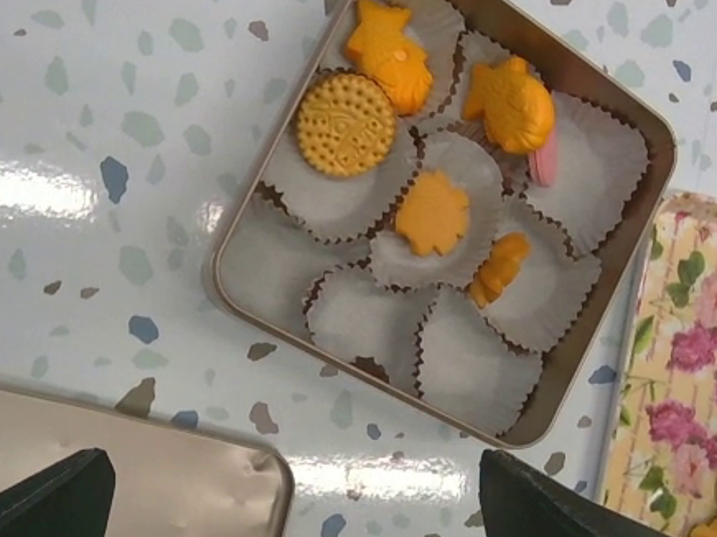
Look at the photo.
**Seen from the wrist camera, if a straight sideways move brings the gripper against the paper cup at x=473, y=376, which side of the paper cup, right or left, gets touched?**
left

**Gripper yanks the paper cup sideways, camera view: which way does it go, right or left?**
left

